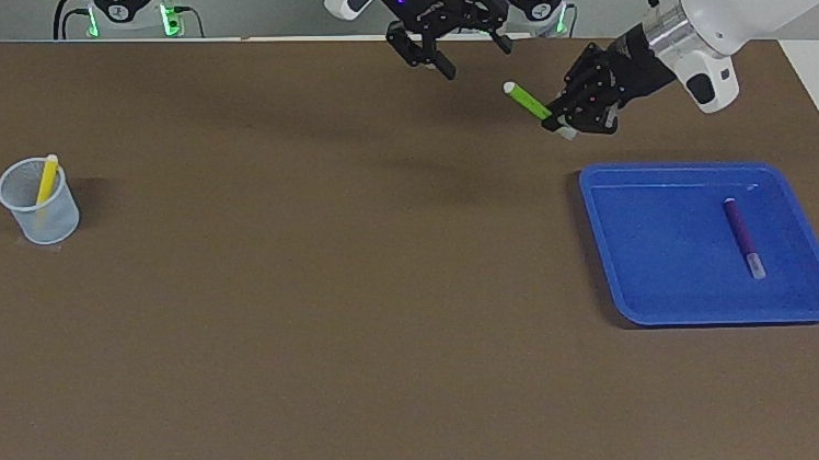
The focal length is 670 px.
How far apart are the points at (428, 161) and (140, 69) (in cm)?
53.6
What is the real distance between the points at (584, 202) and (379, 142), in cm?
33.1
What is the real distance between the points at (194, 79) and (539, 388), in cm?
74.4
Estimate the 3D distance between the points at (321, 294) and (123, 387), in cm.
28.7
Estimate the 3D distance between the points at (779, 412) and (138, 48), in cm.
112.7
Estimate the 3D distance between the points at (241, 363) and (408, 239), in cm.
30.2
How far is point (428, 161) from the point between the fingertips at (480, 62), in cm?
27.3
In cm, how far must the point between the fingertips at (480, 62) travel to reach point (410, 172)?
27.6
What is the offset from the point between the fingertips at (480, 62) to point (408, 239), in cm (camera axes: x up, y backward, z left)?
-23.8, -16.0, 7.2
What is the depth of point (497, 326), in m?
0.926
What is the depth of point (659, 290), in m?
0.953
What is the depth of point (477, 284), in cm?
96.2
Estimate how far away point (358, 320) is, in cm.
92.6
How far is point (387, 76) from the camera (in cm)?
119.2
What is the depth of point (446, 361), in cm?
89.8
